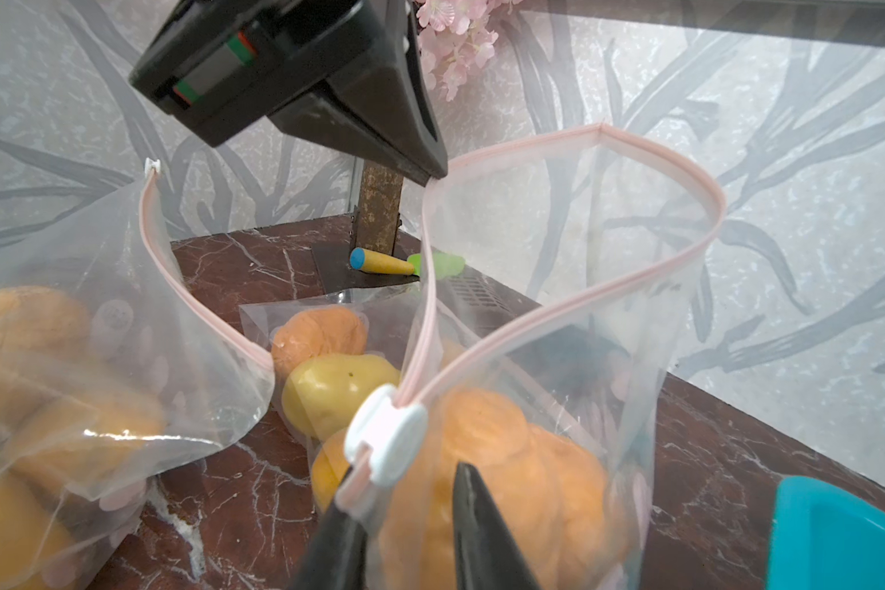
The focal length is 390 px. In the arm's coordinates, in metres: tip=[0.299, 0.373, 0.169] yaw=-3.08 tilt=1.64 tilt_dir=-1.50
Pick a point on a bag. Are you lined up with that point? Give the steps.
Bag: at (64, 379)
Spot straight below the gripper: (411, 480)
Gap right in the picture ≈ -0.135 m
Gap up in the picture ≈ 0.056 m
Picture right, in the arm's axes = (cos(yaw), sin(yaw)) = (cos(-3.08), sin(-3.08)) = (-0.998, -0.062)
Picture up, in the arm's axes = (-sin(yaw), cos(yaw)) = (0.062, -0.998)
Move = gap right × picture right + gap up × picture up = -0.135 × (-0.998, -0.062) + 0.056 × (0.062, -0.998) = (0.138, -0.048) m
New position = tip + move = (0.299, 0.373) + (0.138, -0.048) = (0.437, 0.325) m
Length of the move = √(0.138² + (-0.048)²) = 0.146 m
Lined up (within 0.02 m)? 0.146 ≥ 0.02, so no
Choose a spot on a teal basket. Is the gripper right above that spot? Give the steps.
Teal basket: at (842, 551)
Spot straight below the gripper: (411, 480)
Gap right in the picture ≈ 0.228 m
Gap up in the picture ≈ 0.058 m (measured in the arm's xy plane; from this camera angle, the point appears below the landing spot)
Picture right, in the arm's axes = (cos(yaw), sin(yaw)) = (cos(-3.08), sin(-3.08)) = (-0.998, -0.062)
Picture up, in the arm's axes = (-sin(yaw), cos(yaw)) = (0.062, -0.998)
Move = gap right × picture right + gap up × picture up = 0.228 × (-0.998, -0.062) + 0.058 × (0.062, -0.998) = (-0.224, -0.072) m
New position = tip + move = (0.299, 0.373) + (-0.224, -0.072) = (0.075, 0.301) m
Length of the move = √((-0.224)² + (-0.072)²) = 0.235 m
Lined up (within 0.02 m)? 0.235 ≥ 0.02, so no
